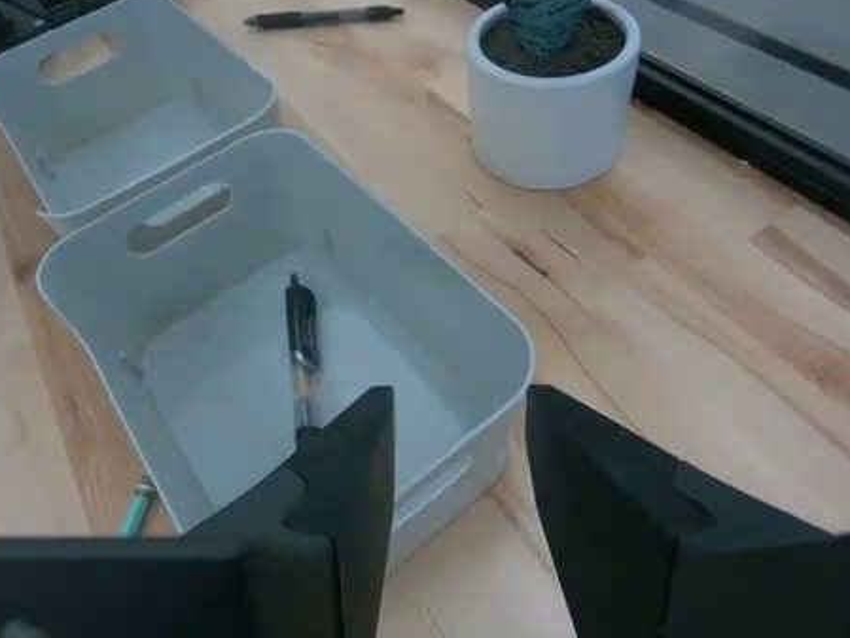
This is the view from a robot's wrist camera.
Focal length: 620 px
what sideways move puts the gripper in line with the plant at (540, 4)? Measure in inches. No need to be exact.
right 2 inches
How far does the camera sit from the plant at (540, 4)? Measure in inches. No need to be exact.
12 inches
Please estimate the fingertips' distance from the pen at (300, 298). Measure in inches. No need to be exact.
9 inches
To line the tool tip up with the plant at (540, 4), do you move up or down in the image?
up
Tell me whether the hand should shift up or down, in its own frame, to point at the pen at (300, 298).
down
